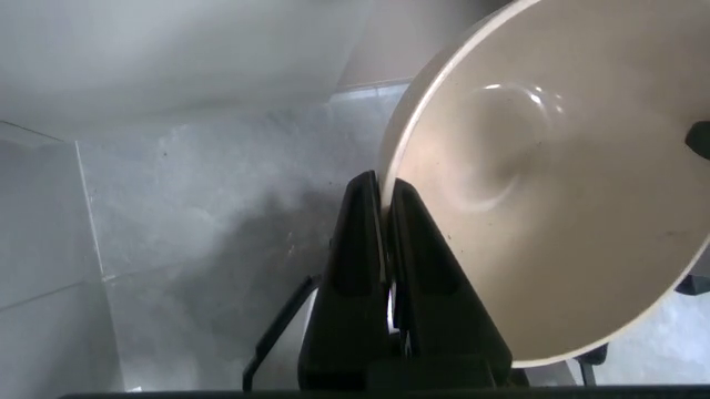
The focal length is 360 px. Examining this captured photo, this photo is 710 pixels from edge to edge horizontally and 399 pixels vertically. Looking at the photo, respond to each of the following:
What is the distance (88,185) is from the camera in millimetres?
594

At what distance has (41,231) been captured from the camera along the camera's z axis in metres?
0.49

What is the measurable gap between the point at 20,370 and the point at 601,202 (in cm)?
59.7

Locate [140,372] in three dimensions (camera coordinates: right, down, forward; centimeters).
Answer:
(-37.4, 29.5, 62.8)

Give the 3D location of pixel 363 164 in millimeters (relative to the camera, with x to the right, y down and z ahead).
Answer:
(18, -78, 708)

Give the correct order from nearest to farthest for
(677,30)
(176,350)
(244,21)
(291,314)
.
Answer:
(677,30), (244,21), (291,314), (176,350)

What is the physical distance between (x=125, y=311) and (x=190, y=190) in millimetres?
233

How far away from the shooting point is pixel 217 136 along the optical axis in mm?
641

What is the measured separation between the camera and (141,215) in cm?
61.3

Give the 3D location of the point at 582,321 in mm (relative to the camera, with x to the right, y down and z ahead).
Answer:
(95, 49, 149)

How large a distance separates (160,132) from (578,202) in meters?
0.64

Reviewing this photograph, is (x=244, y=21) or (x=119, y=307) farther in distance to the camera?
(x=119, y=307)

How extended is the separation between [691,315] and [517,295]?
1.03m

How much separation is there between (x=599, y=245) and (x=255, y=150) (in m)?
0.59

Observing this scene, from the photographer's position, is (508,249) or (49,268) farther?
(49,268)

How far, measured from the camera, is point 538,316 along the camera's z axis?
15.4cm

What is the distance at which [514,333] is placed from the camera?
15.0cm

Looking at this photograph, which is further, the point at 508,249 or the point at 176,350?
the point at 176,350

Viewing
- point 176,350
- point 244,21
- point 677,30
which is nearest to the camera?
point 677,30

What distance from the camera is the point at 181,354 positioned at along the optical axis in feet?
2.10

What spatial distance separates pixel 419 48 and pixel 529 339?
21.43 inches

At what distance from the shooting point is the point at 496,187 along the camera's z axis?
0.17 metres

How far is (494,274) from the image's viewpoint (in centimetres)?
16.5
